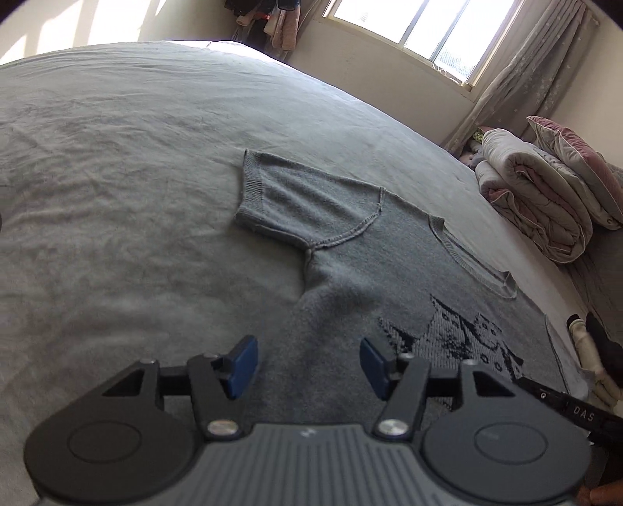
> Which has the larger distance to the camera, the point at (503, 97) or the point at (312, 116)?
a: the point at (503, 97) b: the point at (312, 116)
a: the point at (503, 97)
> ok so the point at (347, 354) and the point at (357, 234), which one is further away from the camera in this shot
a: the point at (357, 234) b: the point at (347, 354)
a: the point at (357, 234)
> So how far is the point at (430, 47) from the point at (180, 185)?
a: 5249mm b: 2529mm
b: 2529mm
